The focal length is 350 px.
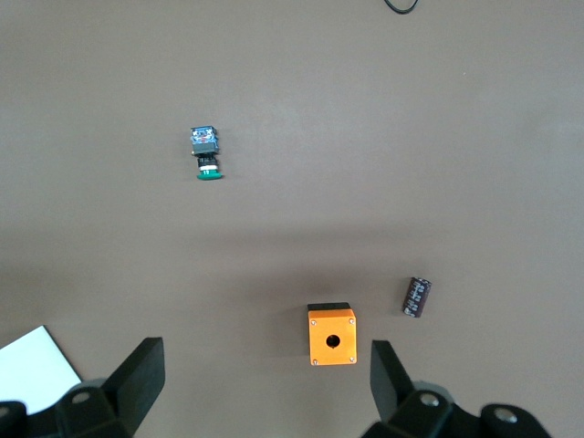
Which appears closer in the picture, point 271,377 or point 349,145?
point 349,145

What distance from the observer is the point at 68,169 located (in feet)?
1.864

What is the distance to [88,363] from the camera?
2.014ft

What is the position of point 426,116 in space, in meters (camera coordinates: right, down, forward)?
(0.212, -0.167, 0.562)

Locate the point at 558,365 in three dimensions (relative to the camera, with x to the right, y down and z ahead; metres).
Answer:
(0.471, 0.258, 0.623)

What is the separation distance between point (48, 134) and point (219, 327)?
1.374 ft

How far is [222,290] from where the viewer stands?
598mm

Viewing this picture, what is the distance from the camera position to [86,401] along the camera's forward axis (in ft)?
0.348

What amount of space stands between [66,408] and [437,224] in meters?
0.575

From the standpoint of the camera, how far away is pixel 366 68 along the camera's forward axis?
0.552 m

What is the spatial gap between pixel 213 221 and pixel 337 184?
21.2 centimetres

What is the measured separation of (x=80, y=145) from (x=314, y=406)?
0.596 metres

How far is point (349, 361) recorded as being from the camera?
549mm

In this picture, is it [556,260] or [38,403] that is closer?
[38,403]

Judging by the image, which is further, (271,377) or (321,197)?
(271,377)

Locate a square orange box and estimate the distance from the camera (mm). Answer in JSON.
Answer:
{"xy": [332, 336], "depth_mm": 564}

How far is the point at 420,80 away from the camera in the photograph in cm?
55.5

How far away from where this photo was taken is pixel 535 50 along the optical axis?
1.805 ft

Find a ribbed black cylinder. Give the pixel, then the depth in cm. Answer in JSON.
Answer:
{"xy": [418, 297], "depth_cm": 57.7}
